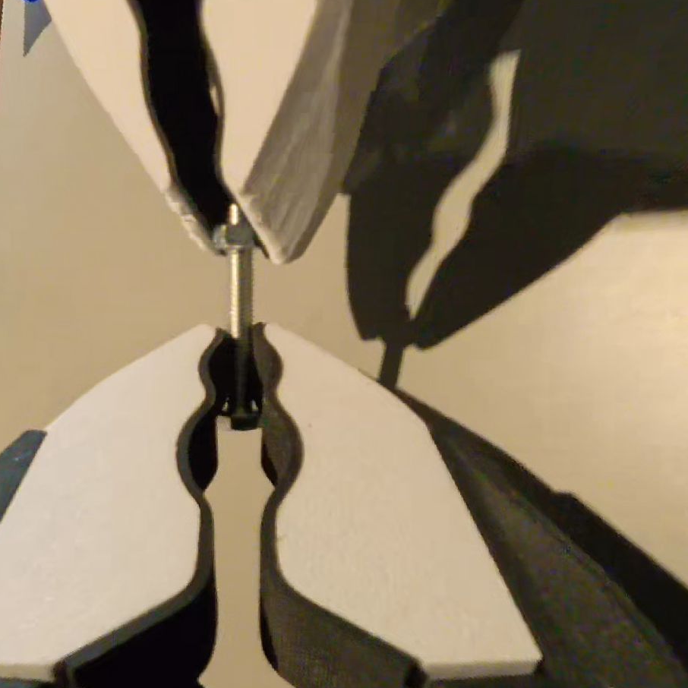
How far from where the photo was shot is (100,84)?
0.11 meters

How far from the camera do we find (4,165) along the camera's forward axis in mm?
354

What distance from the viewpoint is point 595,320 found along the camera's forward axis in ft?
0.41

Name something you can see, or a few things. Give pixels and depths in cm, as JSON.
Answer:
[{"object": "nut", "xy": [231, 238], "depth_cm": 11.7}, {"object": "tabletop", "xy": [616, 446], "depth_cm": 11.9}, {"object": "bolt", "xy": [235, 288], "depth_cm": 11.8}]

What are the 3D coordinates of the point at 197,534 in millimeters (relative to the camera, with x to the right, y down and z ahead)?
(-20, 25, 75)

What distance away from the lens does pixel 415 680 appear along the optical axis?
0.06m

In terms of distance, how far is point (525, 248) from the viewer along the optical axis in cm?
13.7

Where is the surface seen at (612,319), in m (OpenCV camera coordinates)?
(0.047, -0.004, 0.124)

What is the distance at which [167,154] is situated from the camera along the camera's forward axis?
10.9cm

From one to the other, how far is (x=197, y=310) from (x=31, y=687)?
15.8cm

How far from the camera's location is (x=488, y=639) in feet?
0.23

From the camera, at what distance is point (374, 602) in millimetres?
70
